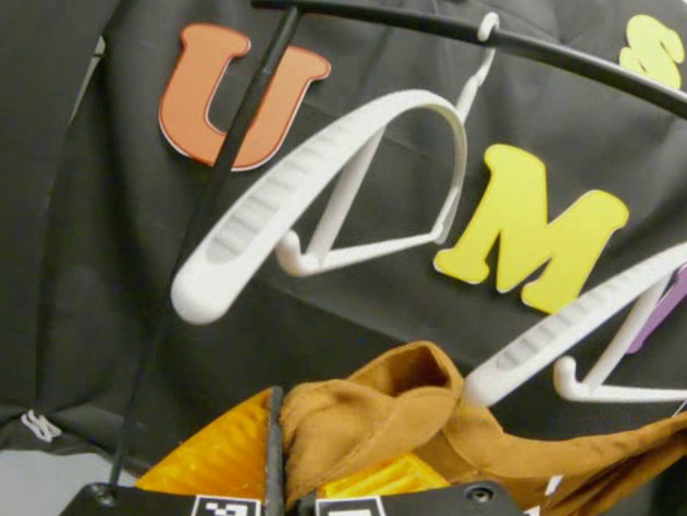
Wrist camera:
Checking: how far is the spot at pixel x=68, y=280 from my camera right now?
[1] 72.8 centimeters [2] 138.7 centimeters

[1]

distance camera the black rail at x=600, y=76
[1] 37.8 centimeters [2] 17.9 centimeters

[2]

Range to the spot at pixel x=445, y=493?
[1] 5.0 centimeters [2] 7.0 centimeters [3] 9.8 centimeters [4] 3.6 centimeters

[2]

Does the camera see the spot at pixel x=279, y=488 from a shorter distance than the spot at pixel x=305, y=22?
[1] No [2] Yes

[2]

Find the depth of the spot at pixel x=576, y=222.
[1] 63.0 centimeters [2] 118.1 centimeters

[1]

